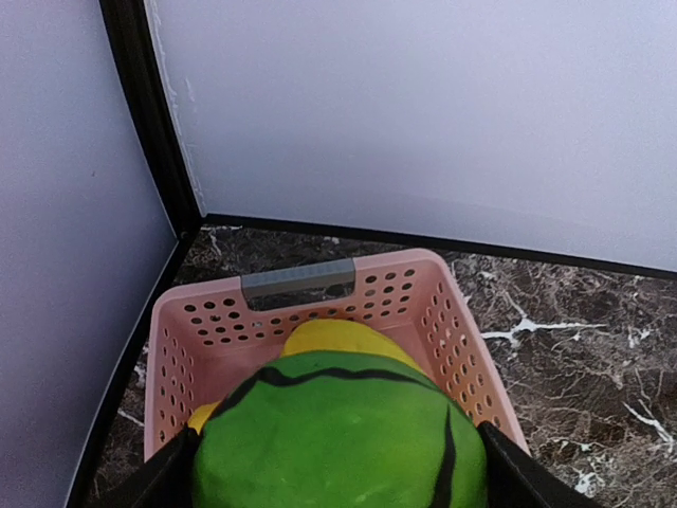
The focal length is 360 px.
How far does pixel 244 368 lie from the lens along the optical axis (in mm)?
286

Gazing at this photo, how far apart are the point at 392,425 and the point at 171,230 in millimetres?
427

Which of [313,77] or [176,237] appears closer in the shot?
[313,77]

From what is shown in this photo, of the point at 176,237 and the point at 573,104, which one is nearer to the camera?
the point at 573,104

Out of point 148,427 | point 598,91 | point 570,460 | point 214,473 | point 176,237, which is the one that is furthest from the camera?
point 176,237

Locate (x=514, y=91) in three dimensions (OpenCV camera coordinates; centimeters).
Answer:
(16.2, -14.3, 26.6)

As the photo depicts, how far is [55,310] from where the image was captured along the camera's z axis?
0.241m

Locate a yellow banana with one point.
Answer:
[336,337]

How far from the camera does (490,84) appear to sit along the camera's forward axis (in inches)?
10.54

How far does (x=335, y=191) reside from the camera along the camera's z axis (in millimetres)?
385

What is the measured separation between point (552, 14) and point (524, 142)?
0.126 metres

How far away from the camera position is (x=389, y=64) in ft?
0.900

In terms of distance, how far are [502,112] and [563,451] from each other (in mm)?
298

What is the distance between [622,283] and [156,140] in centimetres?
55.9

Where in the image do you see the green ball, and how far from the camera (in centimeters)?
(339, 423), 6.6 centimeters

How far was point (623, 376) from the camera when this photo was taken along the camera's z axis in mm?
263

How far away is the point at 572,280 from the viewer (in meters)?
0.343

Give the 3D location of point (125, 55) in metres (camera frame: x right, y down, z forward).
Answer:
(-0.193, -0.189, 0.269)

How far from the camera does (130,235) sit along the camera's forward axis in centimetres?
34.7
